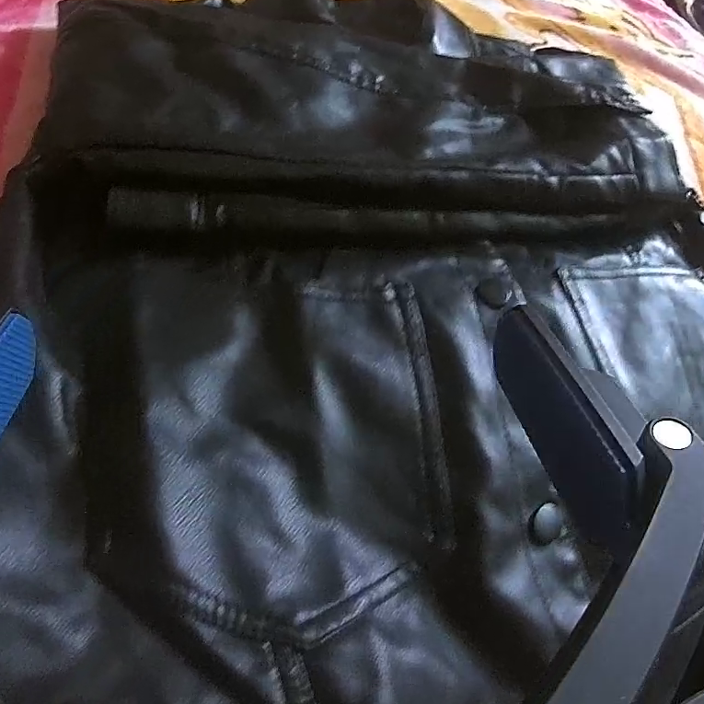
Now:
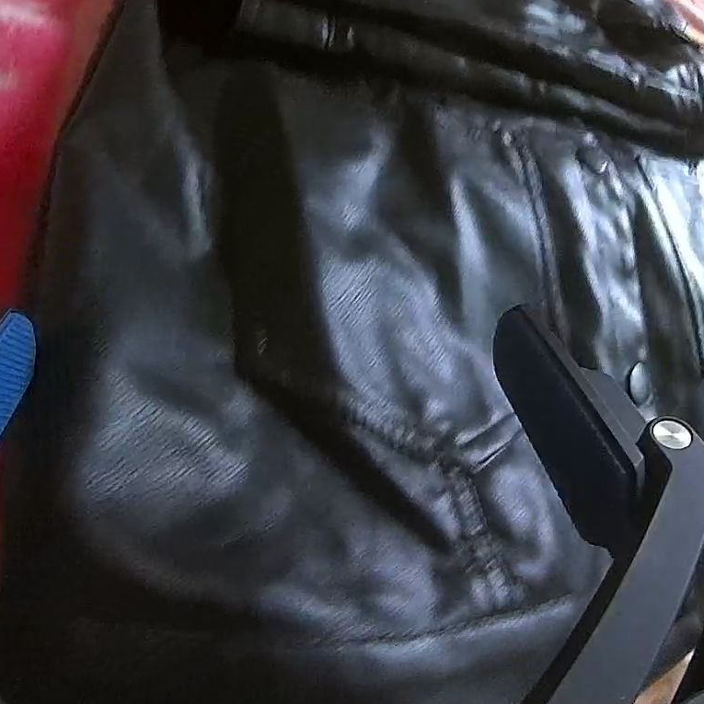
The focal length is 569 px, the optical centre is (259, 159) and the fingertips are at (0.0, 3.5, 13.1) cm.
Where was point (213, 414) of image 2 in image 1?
[59, 603]
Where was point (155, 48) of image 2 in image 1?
[25, 260]
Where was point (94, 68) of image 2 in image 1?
out of view
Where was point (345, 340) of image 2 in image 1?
[183, 539]
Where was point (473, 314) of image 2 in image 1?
[337, 490]
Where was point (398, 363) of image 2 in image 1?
[238, 554]
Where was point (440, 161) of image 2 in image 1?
[304, 339]
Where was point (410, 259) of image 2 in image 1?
[265, 449]
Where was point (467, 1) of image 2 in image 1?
[362, 134]
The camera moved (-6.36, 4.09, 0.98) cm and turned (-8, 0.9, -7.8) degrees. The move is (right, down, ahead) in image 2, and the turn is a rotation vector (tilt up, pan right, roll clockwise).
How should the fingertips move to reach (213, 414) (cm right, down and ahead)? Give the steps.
Same point in image 1: (59, 603)
Lens distortion: too large to triangulate
Depth ≈ 12.2 cm
Right of the camera ≈ -1.1 cm
Down from the camera ≈ 5.9 cm
From the fingertips = (right, down, depth) - fingertips = (-1.1, 5.9, 12.2) - (0.0, 3.5, 13.1) = (-1.1, 2.4, -0.9) cm
Between the fingers? no
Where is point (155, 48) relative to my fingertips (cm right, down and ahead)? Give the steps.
Same point in image 1: (25, 260)
Lens distortion: too large to triangulate
Depth ≈ 20.4 cm
Right of the camera = (x - centre x) × depth / focal length = (155 - 259) × 20.4 / 569 = -3.7 cm
Down from the camera = (y - centre y) × depth / focal length = (48 - 159) × 20.4 / 569 = -4.0 cm
From the fingertips = (right, down, depth) - fingertips = (-3.7, -4.0, 20.4) - (0.0, 3.5, 13.1) = (-3.7, -7.5, 7.3) cm
Between the fingers? no
